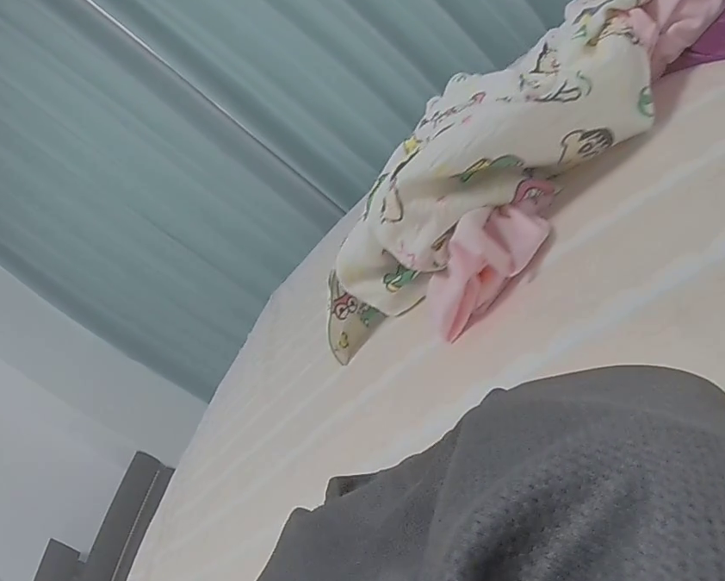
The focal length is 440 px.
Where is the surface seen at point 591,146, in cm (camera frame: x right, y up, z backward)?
(13.7, 9.9, -26.4)

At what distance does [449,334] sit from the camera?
0.908ft

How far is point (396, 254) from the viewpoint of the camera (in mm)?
325

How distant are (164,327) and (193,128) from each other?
1117mm

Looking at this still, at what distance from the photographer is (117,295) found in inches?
96.04

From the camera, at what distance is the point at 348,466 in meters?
0.289

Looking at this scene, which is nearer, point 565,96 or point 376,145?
point 565,96

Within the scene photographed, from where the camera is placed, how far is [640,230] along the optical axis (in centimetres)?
19.6

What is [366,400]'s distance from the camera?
333 mm

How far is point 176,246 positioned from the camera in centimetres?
217.8

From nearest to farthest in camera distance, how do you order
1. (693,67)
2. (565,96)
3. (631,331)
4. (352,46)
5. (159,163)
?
(631,331), (565,96), (693,67), (352,46), (159,163)

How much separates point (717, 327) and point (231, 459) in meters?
0.631

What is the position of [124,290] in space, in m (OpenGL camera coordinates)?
(-1.256, 0.049, -2.406)

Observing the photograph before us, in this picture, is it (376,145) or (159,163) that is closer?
(376,145)

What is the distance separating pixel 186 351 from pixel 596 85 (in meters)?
2.632

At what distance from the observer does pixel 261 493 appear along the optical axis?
0.416 metres

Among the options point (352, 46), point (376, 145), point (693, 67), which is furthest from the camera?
point (376, 145)

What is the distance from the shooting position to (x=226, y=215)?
2.030 m

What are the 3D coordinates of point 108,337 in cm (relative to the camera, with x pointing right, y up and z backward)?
(-150.6, -19.7, -264.6)

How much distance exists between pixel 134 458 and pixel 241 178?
1.607 meters

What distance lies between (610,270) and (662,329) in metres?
0.058

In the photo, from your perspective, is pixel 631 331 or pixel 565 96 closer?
pixel 631 331

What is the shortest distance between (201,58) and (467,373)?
181.8 cm
